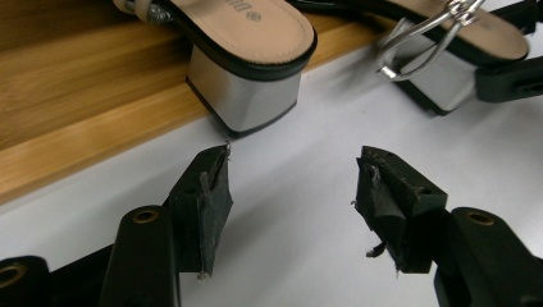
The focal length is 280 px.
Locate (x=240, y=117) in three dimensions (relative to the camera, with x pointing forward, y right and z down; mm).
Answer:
(142, -15, -18)

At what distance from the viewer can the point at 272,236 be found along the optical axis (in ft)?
0.474

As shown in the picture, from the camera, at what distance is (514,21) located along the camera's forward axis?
19.1cm

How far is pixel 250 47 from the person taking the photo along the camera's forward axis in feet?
0.378

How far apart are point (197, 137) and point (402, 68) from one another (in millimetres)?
161

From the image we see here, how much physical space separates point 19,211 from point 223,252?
0.307ft

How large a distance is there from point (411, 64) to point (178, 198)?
200 millimetres

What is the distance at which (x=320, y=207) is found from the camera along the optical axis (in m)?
0.158

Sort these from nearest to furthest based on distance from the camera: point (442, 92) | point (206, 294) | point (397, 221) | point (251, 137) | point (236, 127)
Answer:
point (397, 221) → point (206, 294) → point (236, 127) → point (251, 137) → point (442, 92)

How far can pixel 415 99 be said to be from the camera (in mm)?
213

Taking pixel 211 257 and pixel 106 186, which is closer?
pixel 211 257

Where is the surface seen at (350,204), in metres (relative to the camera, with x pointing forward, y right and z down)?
(0.164, 0.047, 0.030)

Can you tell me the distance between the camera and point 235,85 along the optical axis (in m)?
0.126

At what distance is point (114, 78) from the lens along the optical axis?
0.520 ft

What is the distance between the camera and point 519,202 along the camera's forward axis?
19.7 centimetres

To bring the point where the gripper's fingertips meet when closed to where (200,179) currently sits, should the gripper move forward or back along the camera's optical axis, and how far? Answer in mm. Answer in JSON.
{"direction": "back", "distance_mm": 34}

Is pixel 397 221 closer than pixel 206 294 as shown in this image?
Yes

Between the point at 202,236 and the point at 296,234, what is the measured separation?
0.084m

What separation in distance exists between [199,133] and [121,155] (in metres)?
0.042

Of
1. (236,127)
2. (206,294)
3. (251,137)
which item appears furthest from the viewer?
(251,137)

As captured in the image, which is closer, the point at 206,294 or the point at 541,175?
the point at 206,294

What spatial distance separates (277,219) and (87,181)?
0.321 ft

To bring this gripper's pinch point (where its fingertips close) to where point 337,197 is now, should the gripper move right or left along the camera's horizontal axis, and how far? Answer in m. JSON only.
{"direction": "right", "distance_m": 0.029}

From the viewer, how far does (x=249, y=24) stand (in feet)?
0.398

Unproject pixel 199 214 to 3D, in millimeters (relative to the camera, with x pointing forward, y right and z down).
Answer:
(72, -18, 16)

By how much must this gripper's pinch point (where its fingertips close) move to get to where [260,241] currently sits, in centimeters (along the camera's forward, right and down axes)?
(3.0, -1.6, 3.9)

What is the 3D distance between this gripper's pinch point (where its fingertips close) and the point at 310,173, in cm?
5.6
